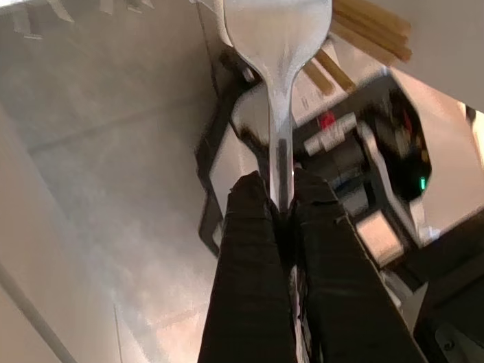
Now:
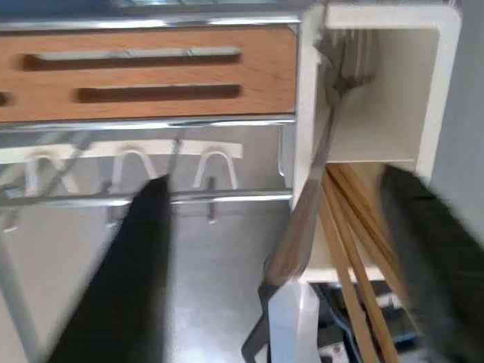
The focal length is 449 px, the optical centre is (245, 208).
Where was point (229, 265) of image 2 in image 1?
[160, 171]
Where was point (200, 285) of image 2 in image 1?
[137, 200]
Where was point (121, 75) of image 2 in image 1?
out of view
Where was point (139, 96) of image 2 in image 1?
out of view
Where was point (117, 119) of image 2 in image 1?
out of view
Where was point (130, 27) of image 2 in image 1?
out of view
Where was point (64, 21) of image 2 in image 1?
out of view
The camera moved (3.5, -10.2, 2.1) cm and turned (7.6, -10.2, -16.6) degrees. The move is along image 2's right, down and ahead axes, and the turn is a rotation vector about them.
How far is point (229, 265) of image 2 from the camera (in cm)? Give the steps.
Match in image 1: (160, 171)
Lens distortion: small
Without the rotation = (160, 171) rotated by (-7.6, 10.2, 16.6) degrees = (245, 219)
Shift in y = 219 - 265 = -46 px
Pixels from centre = 219 - 208 = 11 px
Depth = (focal length * move down - pixels from centre * move ahead) / shift = (449 * (-10.2) - 11 * 2.1) / (-46) = (-4579.8 - 23.1) / (-46) = -4602.9 / (-46) = 100.1 cm
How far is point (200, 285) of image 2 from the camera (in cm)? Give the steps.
Match in image 1: (137, 200)
Lens distortion: small
Without the rotation = (137, 200) rotated by (-7.6, 10.2, 16.6) degrees = (216, 240)
Shift in y = 240 - 285 = -45 px
Pixels from centre = 240 - 208 = 32 px
Depth = (focal length * move down - pixels from centre * move ahead) / shift = (449 * (-10.2) - 32 * 2.1) / (-45) = (-4579.8 - 67.2) / (-45) = -4647 / (-45) = 103.3 cm
